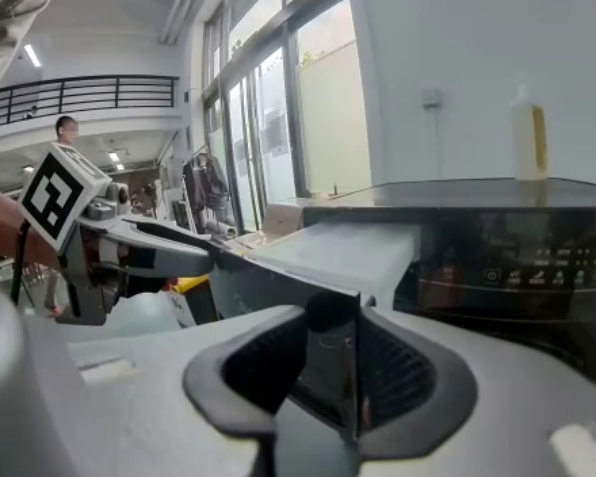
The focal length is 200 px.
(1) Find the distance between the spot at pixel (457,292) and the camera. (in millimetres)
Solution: 201
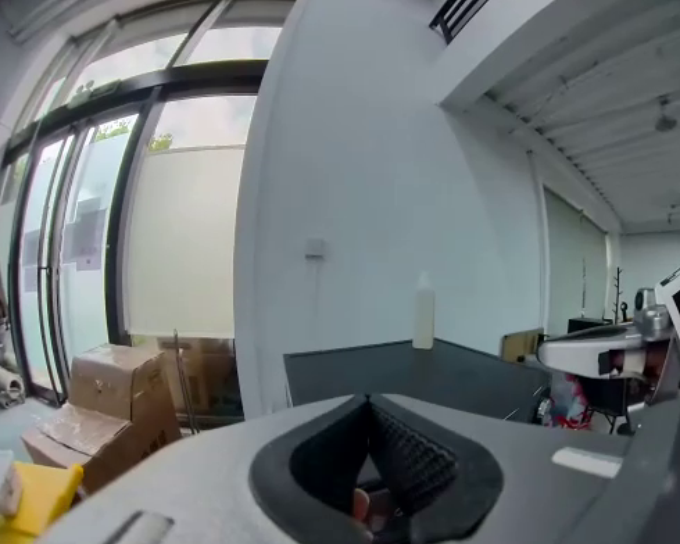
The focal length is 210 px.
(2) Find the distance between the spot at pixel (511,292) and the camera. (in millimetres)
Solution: 1239
